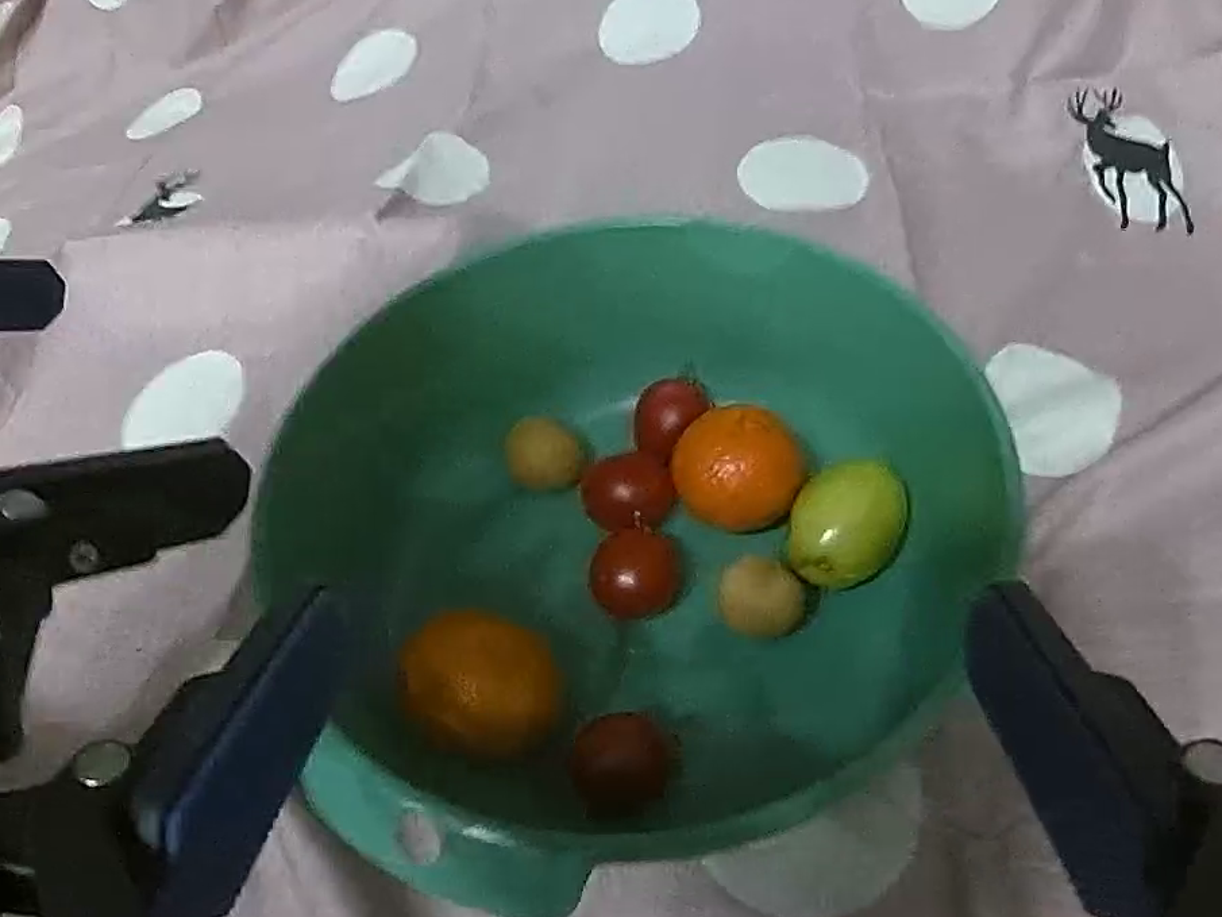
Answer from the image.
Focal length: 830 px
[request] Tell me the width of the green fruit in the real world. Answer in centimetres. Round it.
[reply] 4
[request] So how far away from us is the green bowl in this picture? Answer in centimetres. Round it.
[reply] 27
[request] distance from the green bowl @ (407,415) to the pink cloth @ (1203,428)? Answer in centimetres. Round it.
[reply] 31
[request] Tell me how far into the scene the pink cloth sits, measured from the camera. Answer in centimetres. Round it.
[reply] 29
